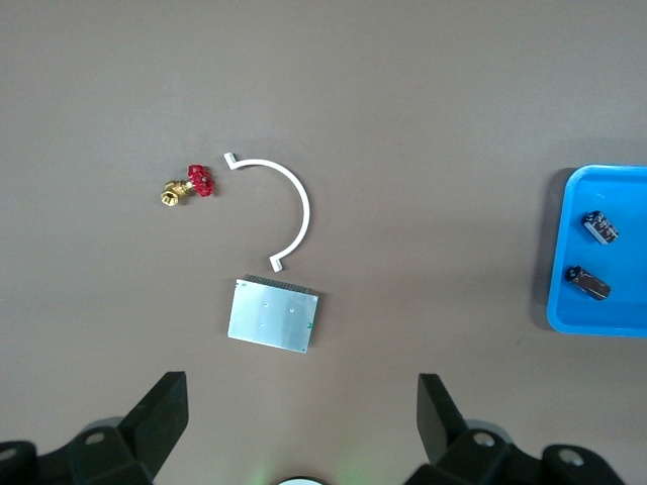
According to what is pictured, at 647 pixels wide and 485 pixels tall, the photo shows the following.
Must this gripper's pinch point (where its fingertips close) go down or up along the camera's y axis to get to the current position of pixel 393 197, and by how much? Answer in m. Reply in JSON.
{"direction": "up", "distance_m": 0.140}

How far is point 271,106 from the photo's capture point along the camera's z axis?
599 mm

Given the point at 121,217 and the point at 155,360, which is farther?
the point at 155,360

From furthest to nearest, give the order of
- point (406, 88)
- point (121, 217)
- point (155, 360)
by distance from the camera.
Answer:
point (155, 360) → point (121, 217) → point (406, 88)

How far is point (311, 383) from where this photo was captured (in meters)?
0.676

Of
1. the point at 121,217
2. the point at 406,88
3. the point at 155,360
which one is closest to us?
the point at 406,88

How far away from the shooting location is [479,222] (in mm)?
620

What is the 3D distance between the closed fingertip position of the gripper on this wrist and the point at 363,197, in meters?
0.480

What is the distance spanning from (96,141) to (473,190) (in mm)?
599

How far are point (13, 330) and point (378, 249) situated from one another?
64.4 cm

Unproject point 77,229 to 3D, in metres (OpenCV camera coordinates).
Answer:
(-0.411, -0.028, 0.641)

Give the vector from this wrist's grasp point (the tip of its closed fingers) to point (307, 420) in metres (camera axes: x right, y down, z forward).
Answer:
(-0.023, 0.245, 0.524)

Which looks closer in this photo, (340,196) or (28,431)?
(340,196)

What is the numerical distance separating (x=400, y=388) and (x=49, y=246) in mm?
640

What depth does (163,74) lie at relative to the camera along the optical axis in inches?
23.40

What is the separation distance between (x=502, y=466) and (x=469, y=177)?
1.859 ft

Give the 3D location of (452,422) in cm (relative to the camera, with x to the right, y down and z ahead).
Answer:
(3.7, 5.2, 11.5)

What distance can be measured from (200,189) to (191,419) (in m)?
0.412

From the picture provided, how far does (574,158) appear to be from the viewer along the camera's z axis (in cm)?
59.8

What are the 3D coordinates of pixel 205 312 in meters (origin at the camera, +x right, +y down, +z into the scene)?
(-0.204, 0.111, 0.660)

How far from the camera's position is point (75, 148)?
0.618 meters

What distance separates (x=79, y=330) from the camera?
26.42 inches

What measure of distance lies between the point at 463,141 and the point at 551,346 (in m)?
0.372

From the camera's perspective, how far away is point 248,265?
643 mm

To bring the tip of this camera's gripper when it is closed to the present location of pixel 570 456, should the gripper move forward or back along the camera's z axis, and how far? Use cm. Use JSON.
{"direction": "back", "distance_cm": 6.9}

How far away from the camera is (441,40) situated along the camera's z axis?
575 millimetres

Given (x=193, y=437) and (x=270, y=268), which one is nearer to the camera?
(x=270, y=268)
